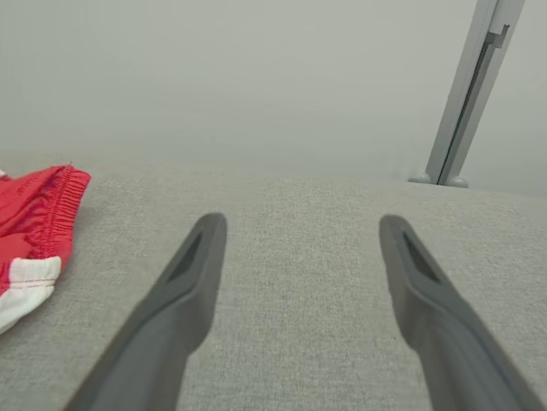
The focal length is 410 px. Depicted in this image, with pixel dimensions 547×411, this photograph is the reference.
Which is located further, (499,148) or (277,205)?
(499,148)

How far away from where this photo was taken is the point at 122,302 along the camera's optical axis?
0.24 metres

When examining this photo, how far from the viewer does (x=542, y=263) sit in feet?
0.95

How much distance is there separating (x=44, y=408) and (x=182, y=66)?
0.55 meters

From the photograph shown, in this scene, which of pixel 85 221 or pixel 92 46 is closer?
pixel 85 221

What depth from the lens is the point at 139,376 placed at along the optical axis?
2.65 inches

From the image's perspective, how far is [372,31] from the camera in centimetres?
58.5

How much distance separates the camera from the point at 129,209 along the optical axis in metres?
0.32

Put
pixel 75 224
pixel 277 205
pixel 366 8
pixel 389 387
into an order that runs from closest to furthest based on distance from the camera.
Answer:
1. pixel 389 387
2. pixel 75 224
3. pixel 277 205
4. pixel 366 8

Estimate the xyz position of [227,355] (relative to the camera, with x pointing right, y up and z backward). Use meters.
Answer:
(-0.023, -0.077, -0.210)

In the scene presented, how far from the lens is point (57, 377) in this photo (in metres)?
0.20

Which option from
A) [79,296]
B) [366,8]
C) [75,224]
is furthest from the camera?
[366,8]

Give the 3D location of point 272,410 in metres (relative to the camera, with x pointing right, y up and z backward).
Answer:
(0.000, -0.095, -0.187)

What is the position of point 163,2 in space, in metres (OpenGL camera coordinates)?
(-0.159, 0.293, -0.596)

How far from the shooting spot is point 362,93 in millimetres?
635

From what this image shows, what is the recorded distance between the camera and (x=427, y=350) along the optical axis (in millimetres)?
72

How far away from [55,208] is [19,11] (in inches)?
19.88

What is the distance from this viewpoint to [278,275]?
26.2 centimetres

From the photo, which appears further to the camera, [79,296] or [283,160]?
[283,160]

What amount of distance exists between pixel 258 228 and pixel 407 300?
0.761 ft

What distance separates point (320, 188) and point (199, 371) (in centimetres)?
21.7

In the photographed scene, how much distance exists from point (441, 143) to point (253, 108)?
1.068ft

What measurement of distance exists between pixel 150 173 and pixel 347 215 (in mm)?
185
